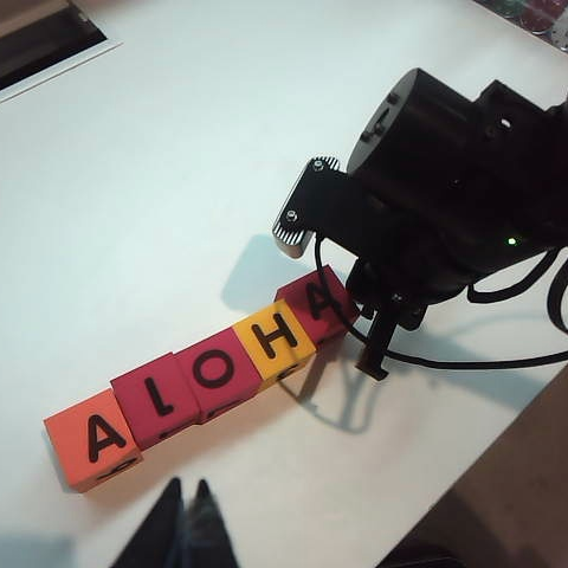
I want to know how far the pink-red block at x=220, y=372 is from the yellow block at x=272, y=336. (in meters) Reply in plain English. The distance from the pink-red block at x=220, y=372 to the yellow block at x=272, y=336 is 0.050m.
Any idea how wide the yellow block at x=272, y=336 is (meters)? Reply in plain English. From the image, the width of the yellow block at x=272, y=336 is estimated at 0.048m.
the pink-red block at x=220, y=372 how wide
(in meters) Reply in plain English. A gripper closing on the pink-red block at x=220, y=372 needs an opening of about 0.049m.
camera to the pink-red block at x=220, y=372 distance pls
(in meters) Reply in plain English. The estimated depth of the pink-red block at x=220, y=372 from the camera is 0.407m.
